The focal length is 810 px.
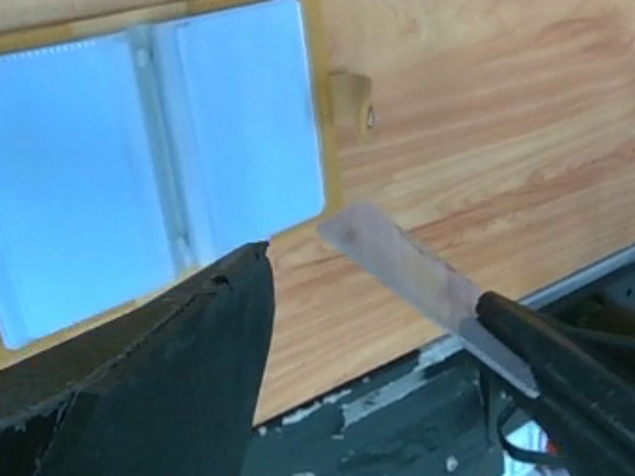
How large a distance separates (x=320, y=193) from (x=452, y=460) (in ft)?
0.668

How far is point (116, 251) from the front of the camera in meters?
0.304

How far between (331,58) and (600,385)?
0.707ft

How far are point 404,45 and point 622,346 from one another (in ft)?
0.687

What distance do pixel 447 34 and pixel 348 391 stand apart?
18.2 centimetres

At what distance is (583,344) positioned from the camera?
19.7 cm

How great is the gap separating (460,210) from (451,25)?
100 millimetres

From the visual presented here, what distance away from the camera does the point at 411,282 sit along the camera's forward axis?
191 mm

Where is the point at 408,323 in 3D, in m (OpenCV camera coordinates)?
(0.048, 0.045, 0.427)

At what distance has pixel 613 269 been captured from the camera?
54.7 cm

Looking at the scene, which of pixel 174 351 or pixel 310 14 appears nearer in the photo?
pixel 174 351

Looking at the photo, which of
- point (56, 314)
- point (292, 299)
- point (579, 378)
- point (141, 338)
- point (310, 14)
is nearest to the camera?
point (141, 338)

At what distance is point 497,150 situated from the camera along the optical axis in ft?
1.424

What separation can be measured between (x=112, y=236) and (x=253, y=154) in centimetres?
6.2

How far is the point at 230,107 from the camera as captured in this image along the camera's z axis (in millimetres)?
316

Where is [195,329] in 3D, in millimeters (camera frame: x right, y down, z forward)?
(-15, 12, 111)

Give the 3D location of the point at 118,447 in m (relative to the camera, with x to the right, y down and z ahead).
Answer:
(-0.020, 0.022, 0.092)

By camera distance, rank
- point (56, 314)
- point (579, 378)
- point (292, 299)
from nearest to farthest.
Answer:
point (579, 378), point (56, 314), point (292, 299)

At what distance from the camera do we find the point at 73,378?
9.2 centimetres

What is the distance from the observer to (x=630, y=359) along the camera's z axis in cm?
20.2

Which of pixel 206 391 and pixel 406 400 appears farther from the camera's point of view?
pixel 406 400

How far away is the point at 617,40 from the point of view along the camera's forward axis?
0.479 m

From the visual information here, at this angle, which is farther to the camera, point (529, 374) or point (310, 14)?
point (310, 14)
